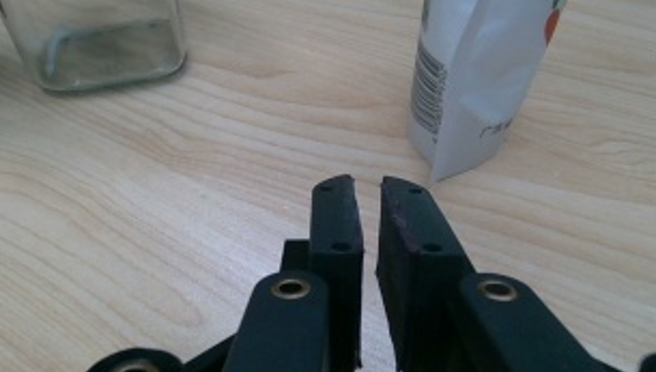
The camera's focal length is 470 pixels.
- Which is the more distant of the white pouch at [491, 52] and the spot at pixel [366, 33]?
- the spot at pixel [366, 33]
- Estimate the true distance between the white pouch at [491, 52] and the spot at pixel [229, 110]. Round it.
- 0.12 meters
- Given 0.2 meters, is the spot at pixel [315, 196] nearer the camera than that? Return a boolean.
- true
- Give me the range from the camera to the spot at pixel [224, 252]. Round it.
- 0.16 meters
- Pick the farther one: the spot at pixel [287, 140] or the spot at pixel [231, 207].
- the spot at pixel [287, 140]
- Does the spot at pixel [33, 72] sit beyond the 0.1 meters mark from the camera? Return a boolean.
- true
